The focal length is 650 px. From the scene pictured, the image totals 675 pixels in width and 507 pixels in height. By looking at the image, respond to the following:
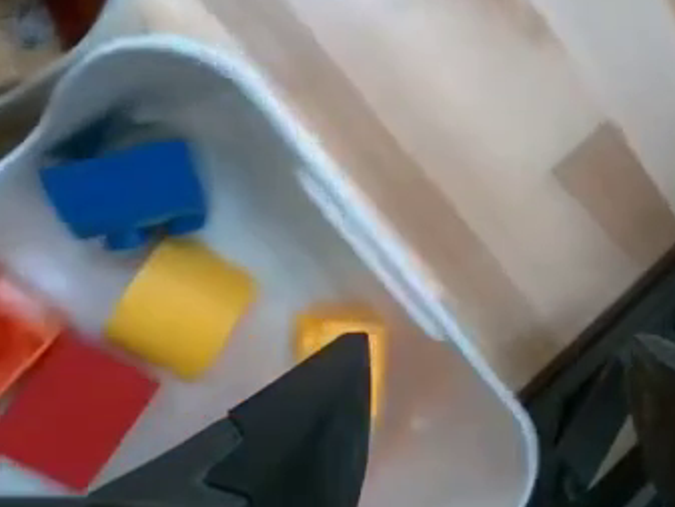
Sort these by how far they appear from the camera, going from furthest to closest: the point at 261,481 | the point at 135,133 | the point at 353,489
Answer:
the point at 135,133 → the point at 353,489 → the point at 261,481

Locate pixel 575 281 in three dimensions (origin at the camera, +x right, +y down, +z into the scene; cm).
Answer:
(8.9, 1.1, 23.2)

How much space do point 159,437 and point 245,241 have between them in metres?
0.068

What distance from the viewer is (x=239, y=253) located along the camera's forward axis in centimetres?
21.5

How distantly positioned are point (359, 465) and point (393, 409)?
0.132 metres

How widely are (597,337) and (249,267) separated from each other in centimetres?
12.4

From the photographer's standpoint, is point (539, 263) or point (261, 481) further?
point (539, 263)

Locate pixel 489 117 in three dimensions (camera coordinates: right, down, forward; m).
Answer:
(0.052, -0.047, 0.218)

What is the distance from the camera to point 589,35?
21.7 cm

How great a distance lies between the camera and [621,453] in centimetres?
22.5

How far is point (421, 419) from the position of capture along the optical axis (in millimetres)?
223

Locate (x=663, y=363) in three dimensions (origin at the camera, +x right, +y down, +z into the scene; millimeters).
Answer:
(47, 16, 88)

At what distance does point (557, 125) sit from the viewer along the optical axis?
0.726 ft

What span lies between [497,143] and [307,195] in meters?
0.068

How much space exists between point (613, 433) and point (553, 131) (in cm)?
10.6

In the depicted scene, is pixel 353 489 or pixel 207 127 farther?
pixel 207 127

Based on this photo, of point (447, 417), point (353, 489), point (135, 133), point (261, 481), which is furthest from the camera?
point (447, 417)

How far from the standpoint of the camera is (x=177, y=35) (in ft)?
0.666

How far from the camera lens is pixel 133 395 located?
200 millimetres

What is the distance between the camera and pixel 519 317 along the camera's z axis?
0.761 feet

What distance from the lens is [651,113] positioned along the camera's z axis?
22.5 cm

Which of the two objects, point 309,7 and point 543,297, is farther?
point 543,297
